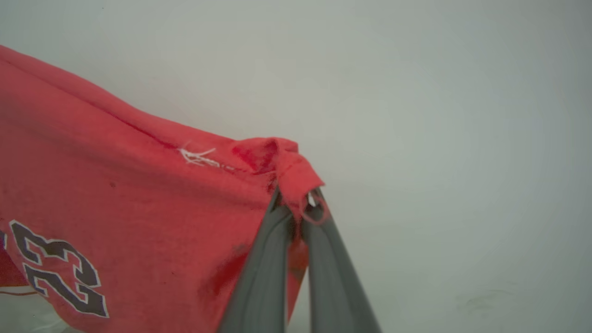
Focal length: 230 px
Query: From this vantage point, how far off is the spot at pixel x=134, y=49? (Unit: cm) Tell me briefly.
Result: I'd say 32.3 centimetres.
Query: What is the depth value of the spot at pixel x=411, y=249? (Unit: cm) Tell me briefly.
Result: That's 35.4 centimetres.
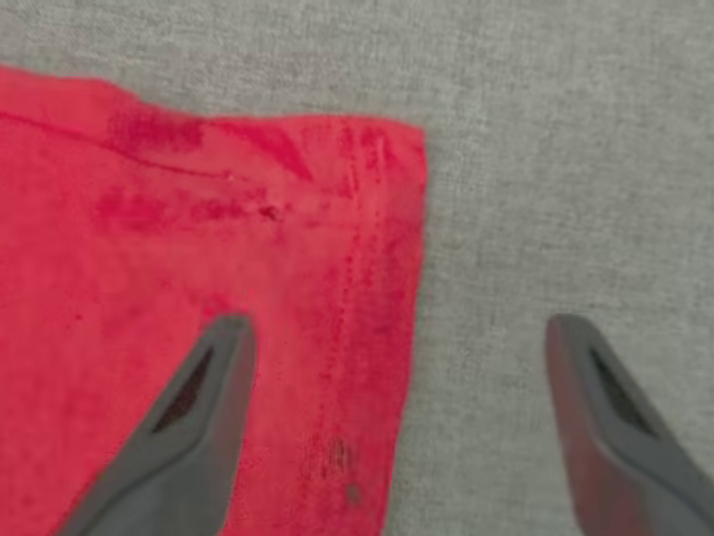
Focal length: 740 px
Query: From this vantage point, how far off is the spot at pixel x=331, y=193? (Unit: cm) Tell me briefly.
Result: I'd say 16.8 centimetres.
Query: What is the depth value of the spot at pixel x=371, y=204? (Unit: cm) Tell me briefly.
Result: That's 16.8 centimetres.
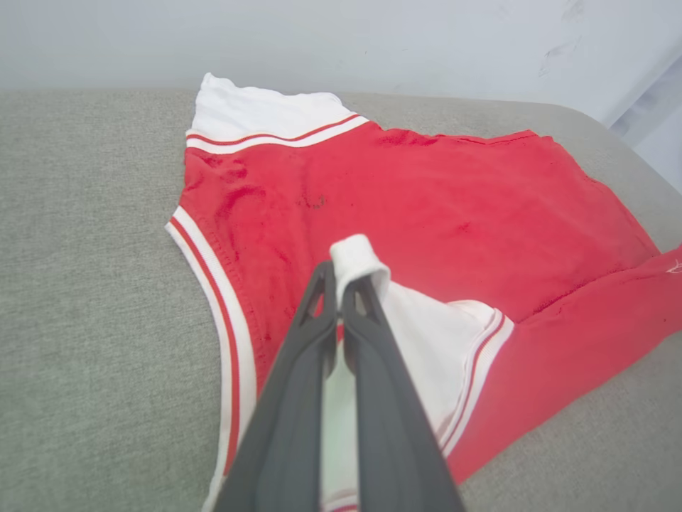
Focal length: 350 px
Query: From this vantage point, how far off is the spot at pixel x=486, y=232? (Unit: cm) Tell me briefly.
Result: I'd say 28.4 centimetres.
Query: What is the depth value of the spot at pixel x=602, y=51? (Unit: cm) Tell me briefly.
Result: That's 73.1 centimetres.
